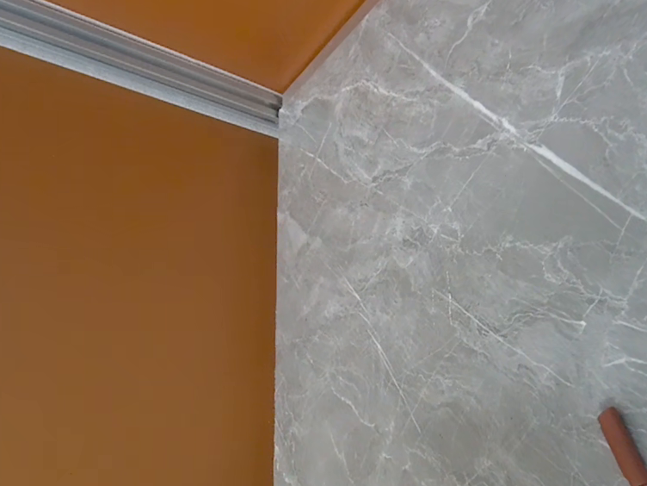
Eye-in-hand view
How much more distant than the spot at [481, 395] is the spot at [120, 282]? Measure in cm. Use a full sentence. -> The distance from the camera to the spot at [120, 282] minus the distance to the spot at [481, 395] comes out to 31.0 centimeters.
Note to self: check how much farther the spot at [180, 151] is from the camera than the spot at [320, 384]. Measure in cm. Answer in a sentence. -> Behind the spot at [320, 384], at a greater camera distance, sits the spot at [180, 151], by 19.0 centimeters.
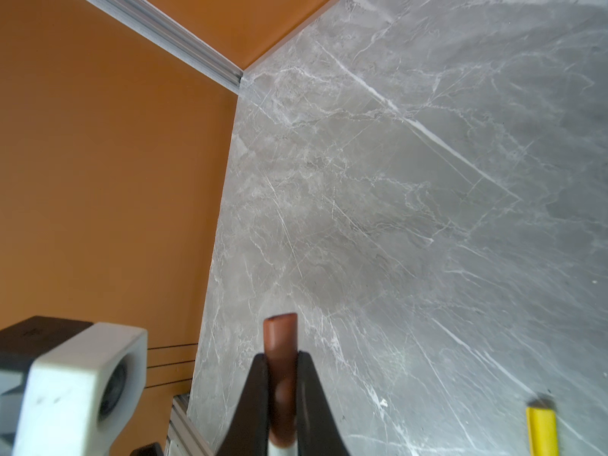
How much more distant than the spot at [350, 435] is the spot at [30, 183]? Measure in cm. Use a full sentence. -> The distance from the camera to the spot at [30, 183] minus the distance to the spot at [350, 435] comes out to 10.7 centimeters.
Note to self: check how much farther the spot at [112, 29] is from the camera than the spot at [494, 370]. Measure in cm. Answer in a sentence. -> Behind the spot at [494, 370], at a greater camera distance, sits the spot at [112, 29], by 24.7 centimeters.
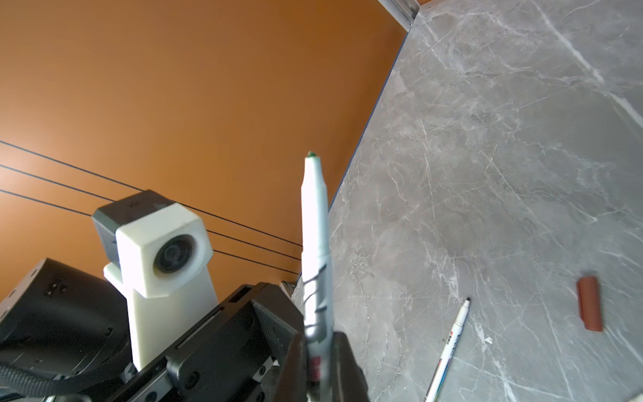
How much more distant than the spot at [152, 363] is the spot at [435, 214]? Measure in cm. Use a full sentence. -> The distance from the camera to the spot at [435, 214] minus the distance to the spot at [152, 363] comes out to 25.8 centimeters.
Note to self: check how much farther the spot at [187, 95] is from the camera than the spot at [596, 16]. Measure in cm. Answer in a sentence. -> Behind the spot at [596, 16], at a greater camera distance, sits the spot at [187, 95], by 20.2 centimeters.
